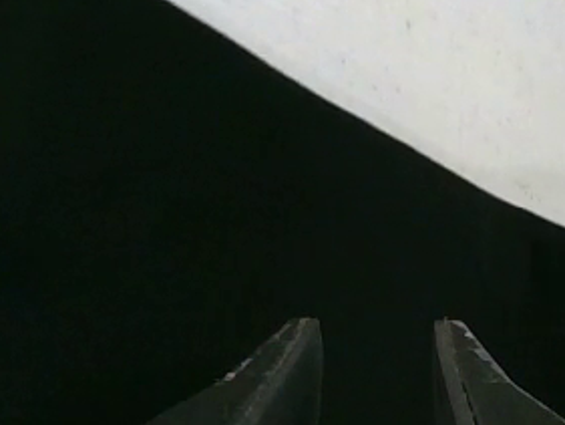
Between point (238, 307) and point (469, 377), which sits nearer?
point (469, 377)

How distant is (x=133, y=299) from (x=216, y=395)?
0.131 meters

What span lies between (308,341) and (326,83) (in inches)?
7.56

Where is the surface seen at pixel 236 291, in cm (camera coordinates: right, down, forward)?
(-1.4, 2.5, 25.6)

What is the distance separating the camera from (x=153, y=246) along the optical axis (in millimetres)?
239

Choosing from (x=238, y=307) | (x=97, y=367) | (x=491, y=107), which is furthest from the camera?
(x=491, y=107)

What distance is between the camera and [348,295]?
28.5 centimetres

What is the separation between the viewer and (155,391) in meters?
0.230

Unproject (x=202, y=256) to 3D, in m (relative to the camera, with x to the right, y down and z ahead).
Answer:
(-0.024, 0.014, 0.250)

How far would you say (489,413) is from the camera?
9.1 centimetres

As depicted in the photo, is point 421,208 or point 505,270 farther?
point 505,270

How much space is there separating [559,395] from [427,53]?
0.554 ft

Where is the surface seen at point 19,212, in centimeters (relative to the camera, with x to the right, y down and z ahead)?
(-6.9, 0.0, 22.0)

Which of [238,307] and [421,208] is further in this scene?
[421,208]

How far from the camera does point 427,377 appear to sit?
29.7 cm

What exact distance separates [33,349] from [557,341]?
0.782ft

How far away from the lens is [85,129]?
0.236 metres

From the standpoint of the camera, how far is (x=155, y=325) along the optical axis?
235 millimetres

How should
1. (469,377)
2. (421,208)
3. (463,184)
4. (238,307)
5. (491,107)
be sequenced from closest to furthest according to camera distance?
(469,377), (238,307), (421,208), (463,184), (491,107)

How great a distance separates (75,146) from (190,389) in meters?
0.078

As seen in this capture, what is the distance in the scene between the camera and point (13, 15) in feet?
0.766

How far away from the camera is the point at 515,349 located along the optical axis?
34.1 centimetres

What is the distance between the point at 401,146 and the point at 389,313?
7.3cm
